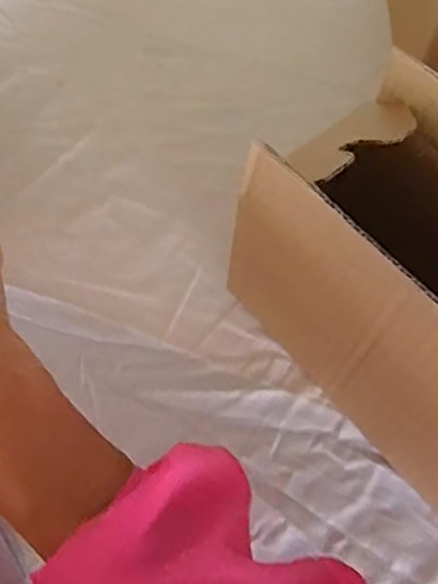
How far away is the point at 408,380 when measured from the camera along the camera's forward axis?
0.31 meters

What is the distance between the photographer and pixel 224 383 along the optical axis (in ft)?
1.35

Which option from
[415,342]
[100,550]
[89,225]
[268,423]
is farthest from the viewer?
[89,225]

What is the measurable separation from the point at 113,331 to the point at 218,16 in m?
0.30

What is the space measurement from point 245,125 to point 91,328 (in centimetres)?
19.4

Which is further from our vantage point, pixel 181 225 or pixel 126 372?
pixel 181 225

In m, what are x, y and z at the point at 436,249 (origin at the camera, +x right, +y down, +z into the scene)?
(0.108, -0.023, 0.349)

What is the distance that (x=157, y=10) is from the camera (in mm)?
551

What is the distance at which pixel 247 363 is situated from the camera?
418 millimetres

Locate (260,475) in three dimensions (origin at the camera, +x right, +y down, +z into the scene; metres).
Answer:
(0.021, 0.101, 0.395)

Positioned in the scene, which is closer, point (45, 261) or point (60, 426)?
point (60, 426)

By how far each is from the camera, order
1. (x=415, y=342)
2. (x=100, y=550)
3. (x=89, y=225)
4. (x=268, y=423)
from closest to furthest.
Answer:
1. (x=100, y=550)
2. (x=415, y=342)
3. (x=268, y=423)
4. (x=89, y=225)

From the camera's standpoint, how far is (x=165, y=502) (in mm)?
250

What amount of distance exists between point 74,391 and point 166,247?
113 millimetres

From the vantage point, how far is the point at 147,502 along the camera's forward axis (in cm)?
24.8

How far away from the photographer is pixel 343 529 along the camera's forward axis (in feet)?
1.27

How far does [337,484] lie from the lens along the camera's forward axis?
1.292 feet

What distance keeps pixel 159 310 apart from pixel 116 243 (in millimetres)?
58

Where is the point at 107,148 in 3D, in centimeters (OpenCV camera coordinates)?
(-8.4, -10.8, 48.5)

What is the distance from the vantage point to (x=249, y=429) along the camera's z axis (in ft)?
1.32

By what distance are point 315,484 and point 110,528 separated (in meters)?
0.18

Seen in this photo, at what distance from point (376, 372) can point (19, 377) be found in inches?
6.58

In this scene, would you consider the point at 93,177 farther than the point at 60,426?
Yes
